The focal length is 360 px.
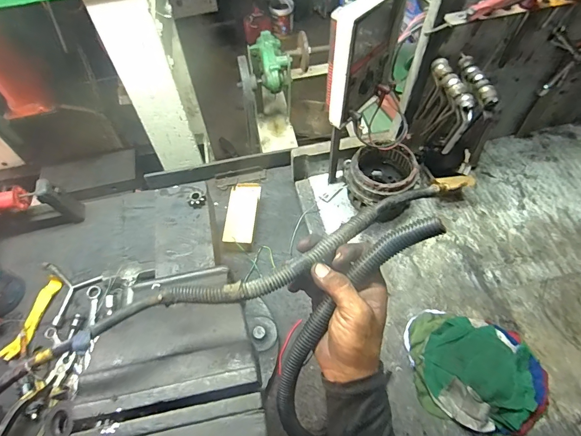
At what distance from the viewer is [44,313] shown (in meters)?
0.70

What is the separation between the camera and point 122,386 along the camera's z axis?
1.245ft

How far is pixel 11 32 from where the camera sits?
814 mm

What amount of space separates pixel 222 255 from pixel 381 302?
457 mm

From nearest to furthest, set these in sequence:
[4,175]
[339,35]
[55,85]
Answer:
1. [339,35]
2. [55,85]
3. [4,175]

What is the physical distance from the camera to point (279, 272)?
359 millimetres

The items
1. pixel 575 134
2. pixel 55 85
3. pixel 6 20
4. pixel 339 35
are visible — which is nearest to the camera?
pixel 339 35

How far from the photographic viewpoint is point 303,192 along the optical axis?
2.710 feet

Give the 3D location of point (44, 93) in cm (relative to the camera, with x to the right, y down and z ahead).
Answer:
(-70.1, -35.4, 98.7)

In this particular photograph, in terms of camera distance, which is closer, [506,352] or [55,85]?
[506,352]

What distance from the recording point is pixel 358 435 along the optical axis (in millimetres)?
339

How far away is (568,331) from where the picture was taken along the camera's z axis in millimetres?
642

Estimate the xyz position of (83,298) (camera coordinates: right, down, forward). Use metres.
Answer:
(-0.430, 0.167, 0.723)

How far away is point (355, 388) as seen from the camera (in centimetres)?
34.1

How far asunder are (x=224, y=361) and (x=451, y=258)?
511mm

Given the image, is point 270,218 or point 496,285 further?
point 270,218

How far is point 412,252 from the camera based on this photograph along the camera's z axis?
28.64 inches

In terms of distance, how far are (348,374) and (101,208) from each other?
2.415 ft

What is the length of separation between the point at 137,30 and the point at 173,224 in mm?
381

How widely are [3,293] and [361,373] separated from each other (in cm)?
72.8

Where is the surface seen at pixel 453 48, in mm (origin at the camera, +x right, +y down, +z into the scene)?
(272, -284, 617)

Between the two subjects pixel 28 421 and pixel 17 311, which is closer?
pixel 28 421

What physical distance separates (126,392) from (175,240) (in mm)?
285
